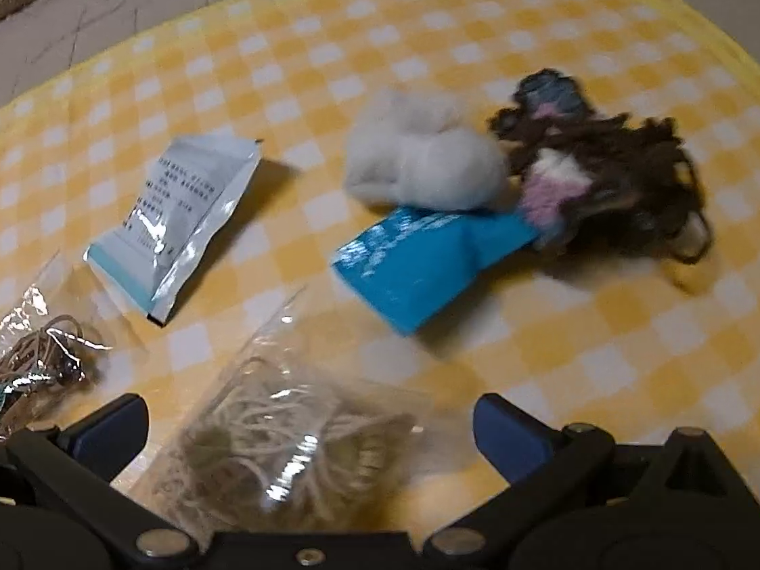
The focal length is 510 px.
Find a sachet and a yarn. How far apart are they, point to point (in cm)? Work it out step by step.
Sachet: at (175, 223), depth ≈ 21.9 cm
Yarn: at (615, 181), depth ≈ 15.1 cm
Difference across the image ≈ 16.7 cm
Depth difference = 21.9 − 15.1 = 6.8 cm
Straight-line distance = √(difference across the image² + depth difference²) = √(16.7² + 6.8²) = 18.0 cm
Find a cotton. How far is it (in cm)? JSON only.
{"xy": [419, 161], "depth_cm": 18.1}
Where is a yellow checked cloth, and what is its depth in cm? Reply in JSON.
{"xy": [439, 5], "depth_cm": 28.8}
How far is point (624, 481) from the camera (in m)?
0.074
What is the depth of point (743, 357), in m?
0.145
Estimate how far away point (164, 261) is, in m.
0.217
